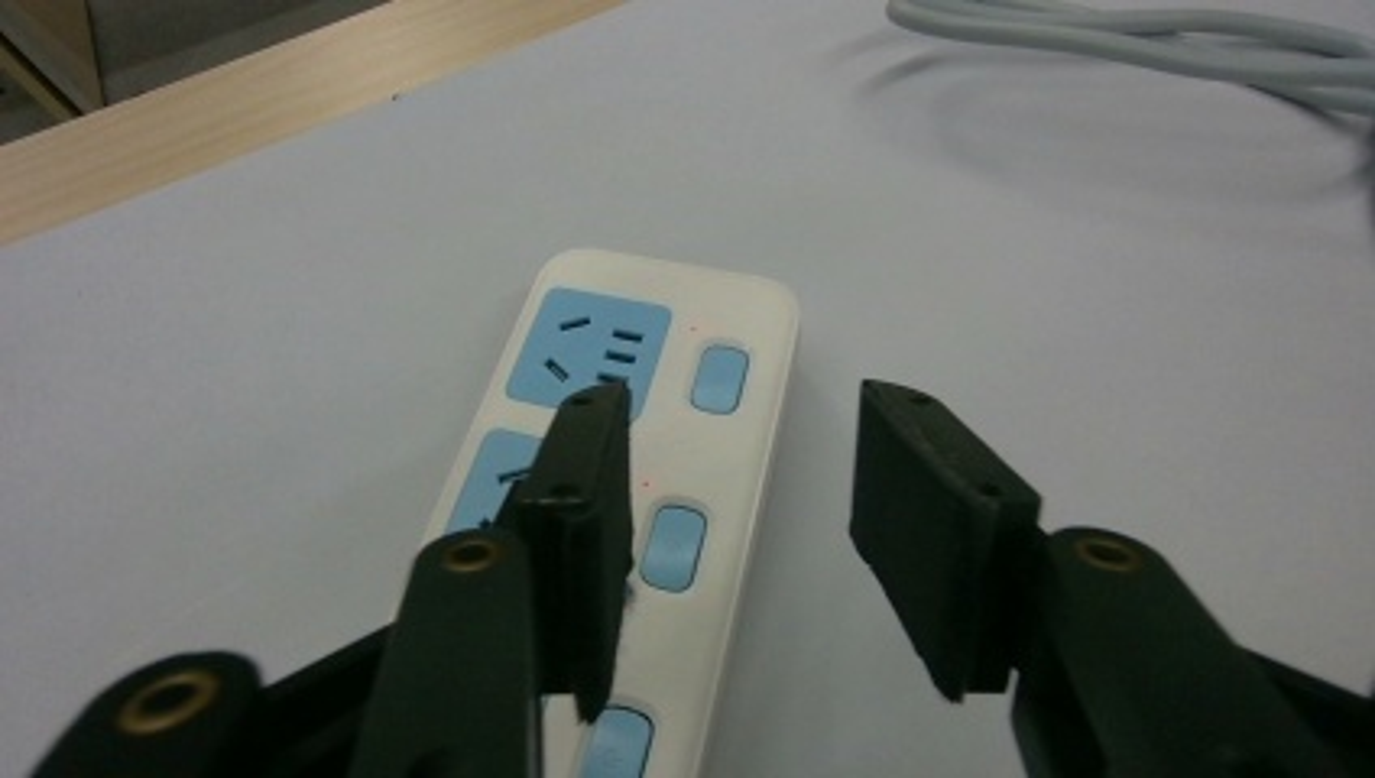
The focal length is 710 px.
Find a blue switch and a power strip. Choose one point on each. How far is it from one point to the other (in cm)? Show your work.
Blue switch: at (679, 526), depth ≈ 15.2 cm
Power strip: at (659, 325), depth ≈ 17.7 cm
Gap in the image plane ≈ 4.6 cm
Depth gap = 17.7 − 15.2 = 2.5 cm
Distance = √(gap in the image plane² + depth gap²) = √(4.6² + 2.5²) = 5.2 cm
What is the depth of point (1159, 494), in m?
0.179
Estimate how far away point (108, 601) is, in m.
0.184
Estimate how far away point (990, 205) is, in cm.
22.6
